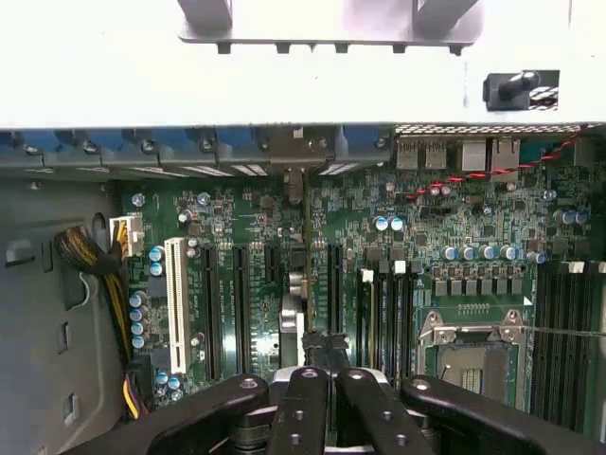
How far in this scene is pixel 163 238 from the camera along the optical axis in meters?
0.24

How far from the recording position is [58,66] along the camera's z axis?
8.7cm

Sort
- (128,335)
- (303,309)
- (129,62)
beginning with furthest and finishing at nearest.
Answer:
1. (128,335)
2. (303,309)
3. (129,62)

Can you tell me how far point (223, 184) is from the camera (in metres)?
0.24

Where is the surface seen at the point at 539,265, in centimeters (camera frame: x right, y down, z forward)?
(16.2, 2.3, 25.2)

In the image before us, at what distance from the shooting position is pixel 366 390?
99 millimetres

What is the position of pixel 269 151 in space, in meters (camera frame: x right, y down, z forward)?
(-0.012, -0.029, 0.131)

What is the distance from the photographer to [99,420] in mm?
218

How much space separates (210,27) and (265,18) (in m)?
0.04

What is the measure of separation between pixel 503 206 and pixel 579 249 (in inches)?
2.44

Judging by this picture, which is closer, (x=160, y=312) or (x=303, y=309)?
(x=303, y=309)

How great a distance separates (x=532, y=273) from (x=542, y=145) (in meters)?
0.09

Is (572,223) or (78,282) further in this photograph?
(572,223)

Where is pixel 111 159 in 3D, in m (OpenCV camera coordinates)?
(-0.067, -0.025, 0.130)

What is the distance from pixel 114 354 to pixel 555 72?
0.26 m

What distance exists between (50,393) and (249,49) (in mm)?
230

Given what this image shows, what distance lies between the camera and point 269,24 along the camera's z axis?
246 mm

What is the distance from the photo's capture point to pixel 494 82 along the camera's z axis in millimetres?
92

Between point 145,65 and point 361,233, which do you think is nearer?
point 145,65

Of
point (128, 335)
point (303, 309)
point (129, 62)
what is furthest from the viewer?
point (128, 335)

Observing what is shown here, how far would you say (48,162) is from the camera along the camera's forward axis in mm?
129

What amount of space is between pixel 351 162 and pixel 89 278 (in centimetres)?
15.1

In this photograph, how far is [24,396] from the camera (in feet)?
0.52
